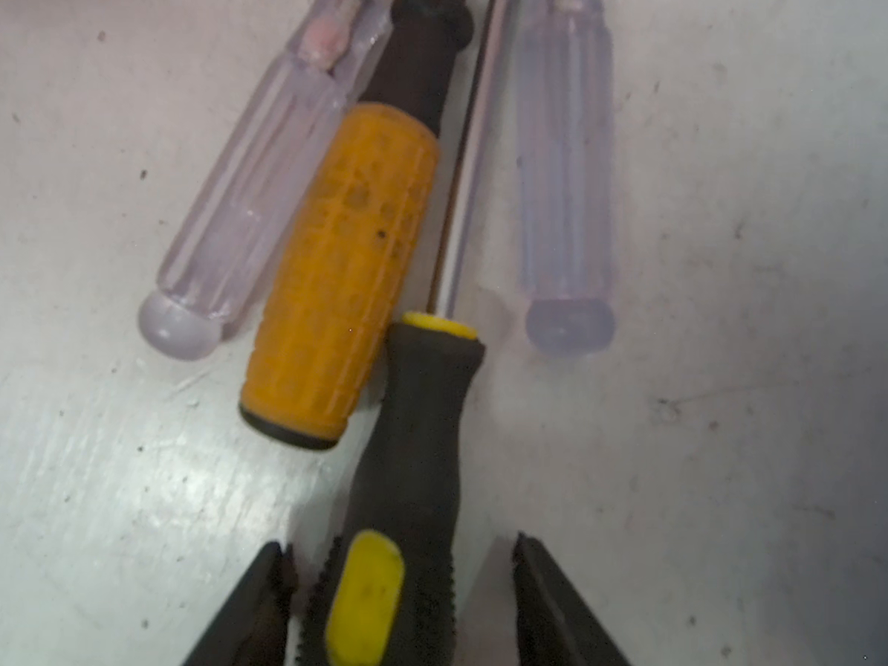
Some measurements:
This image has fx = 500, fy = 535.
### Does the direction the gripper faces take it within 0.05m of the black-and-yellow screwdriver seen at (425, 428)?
Yes

